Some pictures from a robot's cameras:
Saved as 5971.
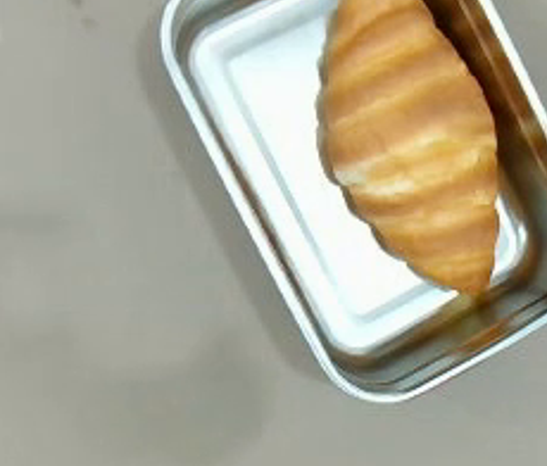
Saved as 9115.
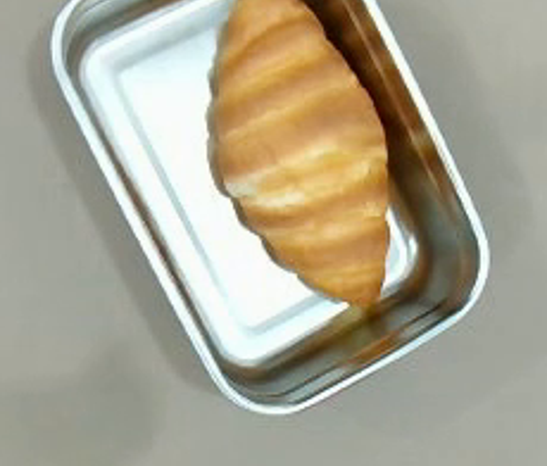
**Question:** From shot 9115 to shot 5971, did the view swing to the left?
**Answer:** yes

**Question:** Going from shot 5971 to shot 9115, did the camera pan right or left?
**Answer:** right

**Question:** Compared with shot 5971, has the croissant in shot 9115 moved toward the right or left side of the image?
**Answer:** left

